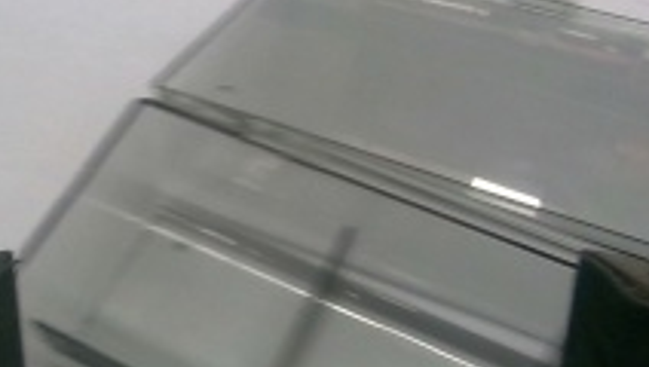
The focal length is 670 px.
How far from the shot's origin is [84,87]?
23.3cm

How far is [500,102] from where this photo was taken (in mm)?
236

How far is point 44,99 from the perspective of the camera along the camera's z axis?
229 millimetres

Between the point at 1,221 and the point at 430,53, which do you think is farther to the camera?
the point at 430,53

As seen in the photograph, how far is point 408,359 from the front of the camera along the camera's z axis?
18.2cm

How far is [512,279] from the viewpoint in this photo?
19.6 centimetres

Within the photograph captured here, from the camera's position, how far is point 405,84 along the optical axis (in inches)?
9.37

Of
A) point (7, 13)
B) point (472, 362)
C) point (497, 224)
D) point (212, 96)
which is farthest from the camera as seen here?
point (7, 13)

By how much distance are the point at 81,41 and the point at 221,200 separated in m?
0.092

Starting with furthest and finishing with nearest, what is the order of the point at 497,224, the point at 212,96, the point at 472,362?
the point at 212,96, the point at 472,362, the point at 497,224

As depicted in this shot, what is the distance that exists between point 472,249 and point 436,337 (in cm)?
3.0

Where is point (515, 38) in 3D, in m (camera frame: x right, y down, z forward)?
(0.067, -0.051, 0.255)

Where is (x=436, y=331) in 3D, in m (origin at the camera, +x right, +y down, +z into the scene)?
(0.030, 0.041, 0.187)

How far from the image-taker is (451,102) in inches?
9.23

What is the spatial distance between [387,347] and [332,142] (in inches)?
2.74

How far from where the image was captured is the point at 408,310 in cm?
19.0

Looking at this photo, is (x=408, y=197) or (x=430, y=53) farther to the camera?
(x=430, y=53)

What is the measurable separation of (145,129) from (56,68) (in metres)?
0.047

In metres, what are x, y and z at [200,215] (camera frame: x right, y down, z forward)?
(-0.039, 0.010, 0.203)

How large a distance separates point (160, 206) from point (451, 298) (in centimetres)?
9.1

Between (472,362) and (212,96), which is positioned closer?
(472,362)

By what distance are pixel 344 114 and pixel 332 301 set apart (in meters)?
0.068

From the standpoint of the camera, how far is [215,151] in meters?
0.217
